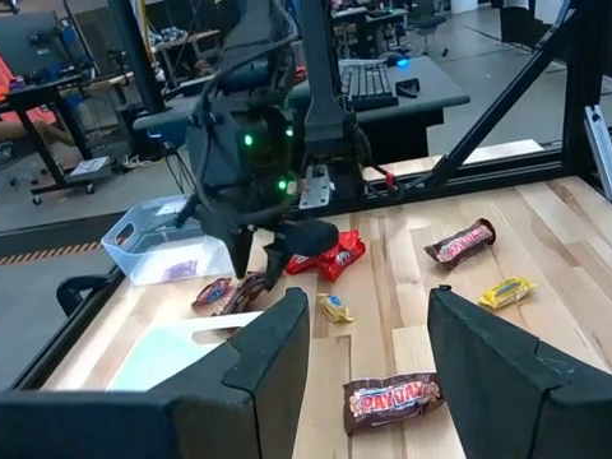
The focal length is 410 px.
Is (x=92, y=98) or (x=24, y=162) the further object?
(x=24, y=162)

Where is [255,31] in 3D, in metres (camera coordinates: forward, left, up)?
(0.431, 0.051, 0.205)

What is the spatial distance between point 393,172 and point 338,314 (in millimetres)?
375

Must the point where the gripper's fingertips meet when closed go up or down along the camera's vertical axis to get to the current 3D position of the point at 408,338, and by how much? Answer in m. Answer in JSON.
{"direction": "down", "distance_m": 0.091}

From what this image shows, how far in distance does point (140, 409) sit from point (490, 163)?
28.63 inches

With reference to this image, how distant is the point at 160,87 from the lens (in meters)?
1.04

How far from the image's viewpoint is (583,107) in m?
0.56

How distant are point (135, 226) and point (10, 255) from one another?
2992 mm

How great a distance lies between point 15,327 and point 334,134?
7.663 ft

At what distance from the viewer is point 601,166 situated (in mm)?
548

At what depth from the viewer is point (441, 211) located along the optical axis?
2.026 feet

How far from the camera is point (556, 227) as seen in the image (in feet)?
1.68

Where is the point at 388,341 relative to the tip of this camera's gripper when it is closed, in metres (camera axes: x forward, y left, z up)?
(0.310, -0.068, -0.095)

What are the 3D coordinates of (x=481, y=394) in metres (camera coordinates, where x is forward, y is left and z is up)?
(0.074, -0.033, -0.031)

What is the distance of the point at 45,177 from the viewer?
14.119ft

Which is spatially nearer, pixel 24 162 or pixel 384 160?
pixel 384 160

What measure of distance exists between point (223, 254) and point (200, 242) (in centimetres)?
3.6

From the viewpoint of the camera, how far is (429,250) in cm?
51.0

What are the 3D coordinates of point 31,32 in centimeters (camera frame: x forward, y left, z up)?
(355.6, 227.0, 163.1)

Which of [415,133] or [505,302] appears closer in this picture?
[505,302]

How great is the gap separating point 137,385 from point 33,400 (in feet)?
1.24

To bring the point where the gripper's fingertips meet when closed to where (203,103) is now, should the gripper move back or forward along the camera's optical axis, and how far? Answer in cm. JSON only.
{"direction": "forward", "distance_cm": 26.9}

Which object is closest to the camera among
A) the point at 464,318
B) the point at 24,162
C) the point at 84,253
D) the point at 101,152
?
the point at 464,318

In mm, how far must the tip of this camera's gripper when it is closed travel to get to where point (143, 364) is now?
335

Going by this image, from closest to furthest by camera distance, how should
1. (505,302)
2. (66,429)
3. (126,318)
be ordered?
(66,429) < (505,302) < (126,318)

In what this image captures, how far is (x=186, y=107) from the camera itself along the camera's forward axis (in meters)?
1.05

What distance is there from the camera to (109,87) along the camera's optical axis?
4303mm
